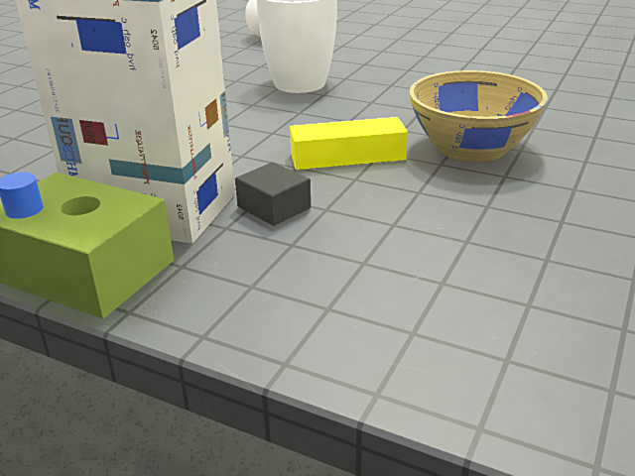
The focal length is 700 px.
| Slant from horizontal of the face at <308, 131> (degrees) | 0 |
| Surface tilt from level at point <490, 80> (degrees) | 77 |
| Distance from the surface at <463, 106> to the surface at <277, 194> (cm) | 17.3 |
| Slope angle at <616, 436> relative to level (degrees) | 0 |
